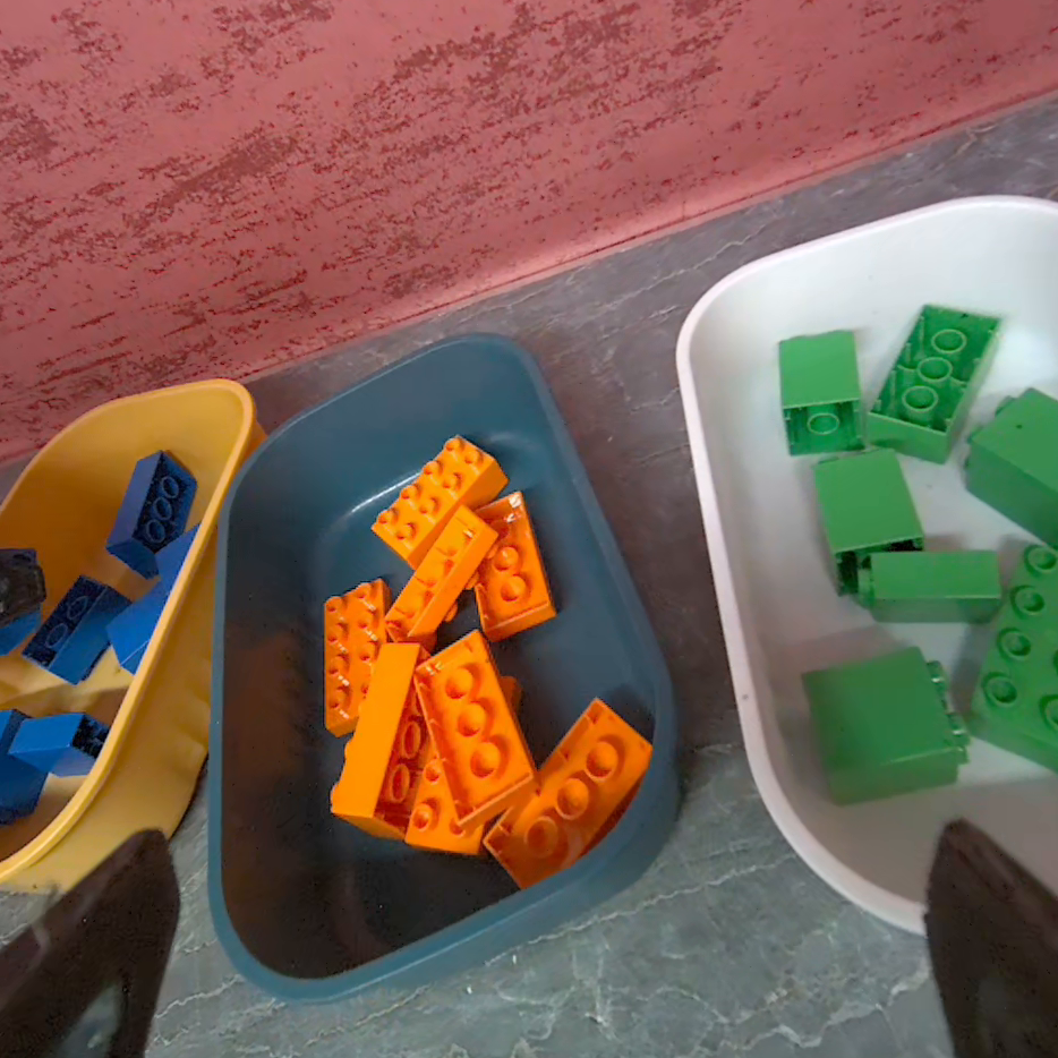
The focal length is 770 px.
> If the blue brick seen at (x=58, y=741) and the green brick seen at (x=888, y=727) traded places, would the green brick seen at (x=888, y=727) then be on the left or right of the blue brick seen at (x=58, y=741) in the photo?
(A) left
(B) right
A
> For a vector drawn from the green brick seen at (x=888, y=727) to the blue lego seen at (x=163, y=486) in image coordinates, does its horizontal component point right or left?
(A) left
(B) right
A
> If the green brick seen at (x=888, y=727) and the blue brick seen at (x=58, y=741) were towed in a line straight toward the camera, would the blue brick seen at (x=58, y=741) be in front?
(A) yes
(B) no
B
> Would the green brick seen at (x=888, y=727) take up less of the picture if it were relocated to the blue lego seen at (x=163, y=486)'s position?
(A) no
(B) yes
B
